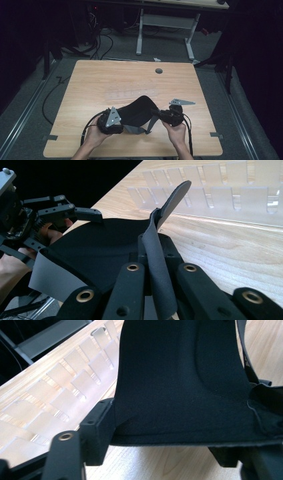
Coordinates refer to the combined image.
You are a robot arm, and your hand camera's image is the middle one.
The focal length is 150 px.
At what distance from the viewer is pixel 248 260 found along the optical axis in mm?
192

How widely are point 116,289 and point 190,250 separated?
201 millimetres

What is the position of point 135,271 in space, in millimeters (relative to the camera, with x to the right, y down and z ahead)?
(-3, 16, 72)

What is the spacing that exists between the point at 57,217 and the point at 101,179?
0.85m

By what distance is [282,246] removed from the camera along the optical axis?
18.6 centimetres

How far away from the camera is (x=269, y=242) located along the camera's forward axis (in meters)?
0.20

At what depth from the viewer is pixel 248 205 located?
0.20 metres

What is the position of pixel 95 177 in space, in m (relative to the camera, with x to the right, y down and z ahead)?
(-0.288, -0.398, 0.914)

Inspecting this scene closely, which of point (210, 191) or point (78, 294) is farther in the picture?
point (210, 191)

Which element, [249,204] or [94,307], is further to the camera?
[249,204]

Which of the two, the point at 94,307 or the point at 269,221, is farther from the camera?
the point at 269,221

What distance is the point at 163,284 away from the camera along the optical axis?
0.230 ft

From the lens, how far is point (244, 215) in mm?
216

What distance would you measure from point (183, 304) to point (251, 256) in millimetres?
184

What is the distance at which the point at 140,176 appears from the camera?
0.51 metres

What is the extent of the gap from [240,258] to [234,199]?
0.08 m

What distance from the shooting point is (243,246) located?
0.679 ft

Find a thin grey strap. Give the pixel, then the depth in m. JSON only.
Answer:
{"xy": [160, 270], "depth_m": 0.074}
